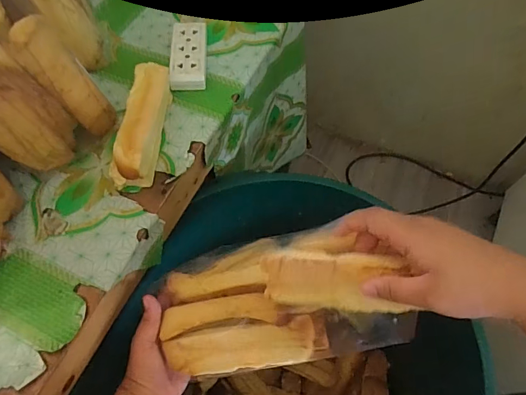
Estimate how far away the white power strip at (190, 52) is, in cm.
52.1
